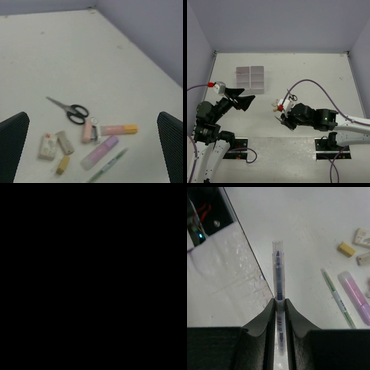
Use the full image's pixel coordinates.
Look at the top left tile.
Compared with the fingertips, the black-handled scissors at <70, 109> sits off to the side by 7cm left.
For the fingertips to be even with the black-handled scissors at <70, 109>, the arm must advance 25cm.
